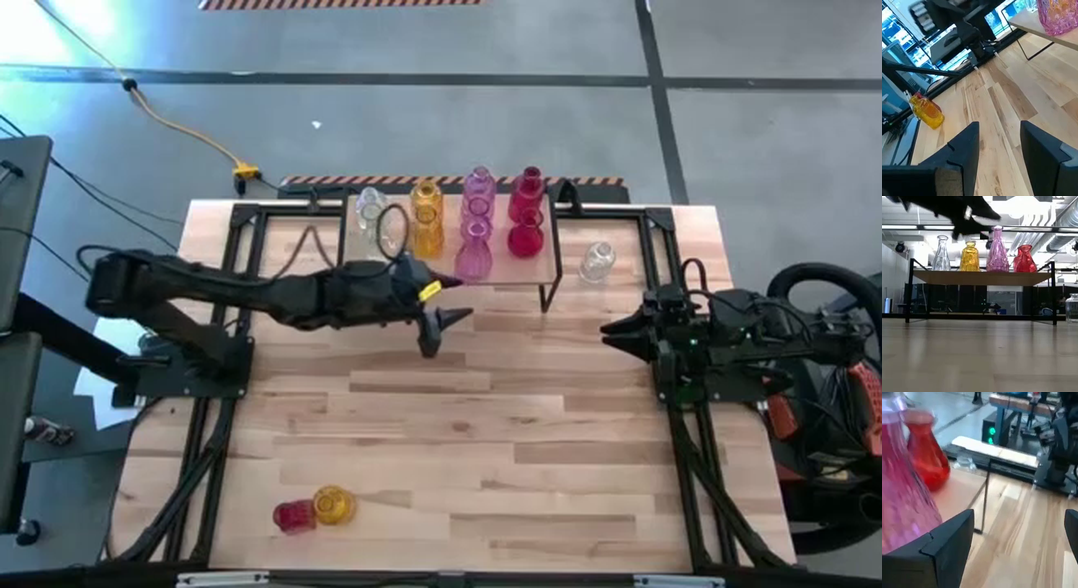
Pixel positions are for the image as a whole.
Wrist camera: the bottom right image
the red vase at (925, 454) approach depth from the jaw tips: 14.6 centimetres
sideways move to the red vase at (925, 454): left 11.4 centimetres
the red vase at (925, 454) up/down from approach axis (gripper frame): up 0.9 centimetres
